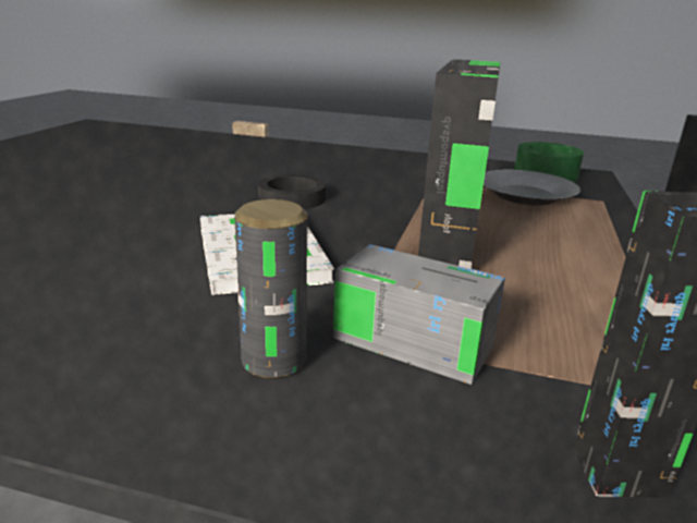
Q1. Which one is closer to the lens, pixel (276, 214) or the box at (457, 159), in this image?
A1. pixel (276, 214)

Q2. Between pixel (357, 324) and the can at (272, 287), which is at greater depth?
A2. pixel (357, 324)

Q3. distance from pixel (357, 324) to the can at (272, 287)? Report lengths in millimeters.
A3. ~103 mm

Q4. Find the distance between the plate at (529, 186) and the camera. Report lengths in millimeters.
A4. ~937 mm

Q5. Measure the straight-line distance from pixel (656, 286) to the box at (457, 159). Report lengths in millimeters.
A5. ~303 mm

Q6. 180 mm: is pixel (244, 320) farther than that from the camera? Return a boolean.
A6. true

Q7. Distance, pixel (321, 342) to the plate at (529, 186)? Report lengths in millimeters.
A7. ~591 mm

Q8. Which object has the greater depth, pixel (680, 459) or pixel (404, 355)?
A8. pixel (404, 355)

